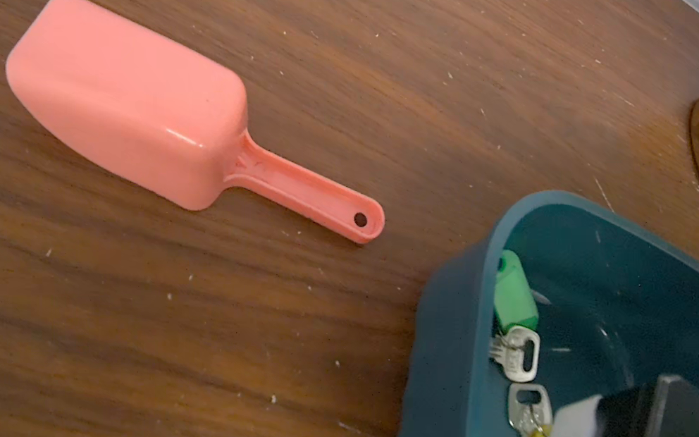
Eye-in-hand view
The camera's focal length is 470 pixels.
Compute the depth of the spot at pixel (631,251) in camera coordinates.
22.1 centimetres
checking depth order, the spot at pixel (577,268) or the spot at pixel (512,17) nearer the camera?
the spot at pixel (577,268)
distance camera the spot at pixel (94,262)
17.3 centimetres
